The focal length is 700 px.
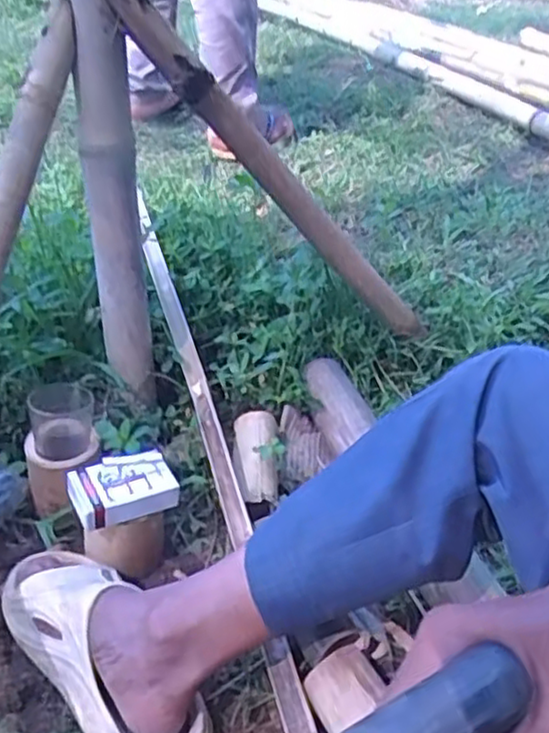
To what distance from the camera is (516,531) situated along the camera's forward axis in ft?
1.583

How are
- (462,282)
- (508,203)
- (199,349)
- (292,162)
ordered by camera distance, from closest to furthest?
(199,349) → (462,282) → (508,203) → (292,162)

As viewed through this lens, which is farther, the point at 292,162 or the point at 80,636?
the point at 292,162

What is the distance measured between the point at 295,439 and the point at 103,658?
1.366ft

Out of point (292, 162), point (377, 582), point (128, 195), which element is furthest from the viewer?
point (292, 162)

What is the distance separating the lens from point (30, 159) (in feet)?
2.282

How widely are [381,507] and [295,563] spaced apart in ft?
0.267

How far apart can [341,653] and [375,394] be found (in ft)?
1.396

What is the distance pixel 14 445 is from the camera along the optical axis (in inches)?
35.11

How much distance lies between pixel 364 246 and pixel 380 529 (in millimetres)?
822

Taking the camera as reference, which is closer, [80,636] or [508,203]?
[80,636]

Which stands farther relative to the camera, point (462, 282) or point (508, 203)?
point (508, 203)

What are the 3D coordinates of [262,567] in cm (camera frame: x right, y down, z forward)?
(-1.0, 16.2, 56.2)

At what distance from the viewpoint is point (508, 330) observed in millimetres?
1050

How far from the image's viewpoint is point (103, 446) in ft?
2.519

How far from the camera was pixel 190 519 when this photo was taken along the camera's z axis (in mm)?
824

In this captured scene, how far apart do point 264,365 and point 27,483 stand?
0.320 meters

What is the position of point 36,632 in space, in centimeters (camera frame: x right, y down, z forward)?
(-21.5, 24.1, 63.8)

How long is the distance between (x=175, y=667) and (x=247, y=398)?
0.411 m

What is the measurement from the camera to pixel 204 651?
0.572 metres

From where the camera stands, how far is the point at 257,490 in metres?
0.796

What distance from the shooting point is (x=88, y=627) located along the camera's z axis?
60.3 cm

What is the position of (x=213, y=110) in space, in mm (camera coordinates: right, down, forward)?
(-65, -272, 749)
